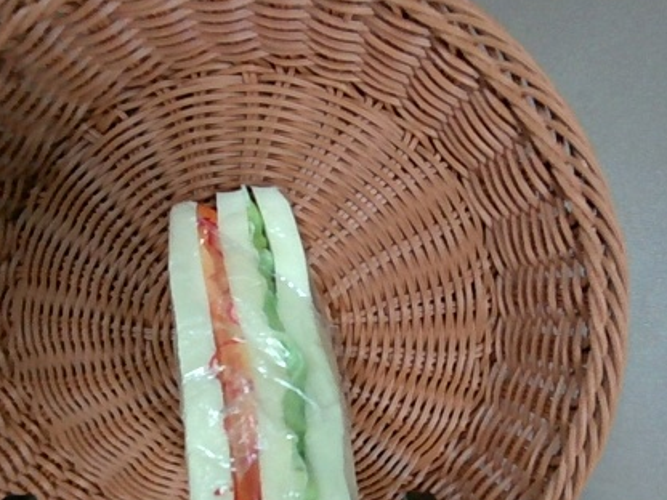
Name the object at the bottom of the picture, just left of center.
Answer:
a plastic-wrapped sandwich
Of the sandwich at [258, 403] and the spot at pixel [271, 191], which has the smaller depth? Answer in a sentence.
Answer:
Measured from the camera, the closer of the sandwich at [258, 403] and the spot at pixel [271, 191] is the sandwich at [258, 403].
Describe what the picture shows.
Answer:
A view from above shows a sandwich with red-orange and green fillings, wrapped in clear plastic, inside a reddish-brown woven basket on a gray surface.
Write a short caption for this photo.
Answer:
A wrapped sandwich lies in a round wicker basket.
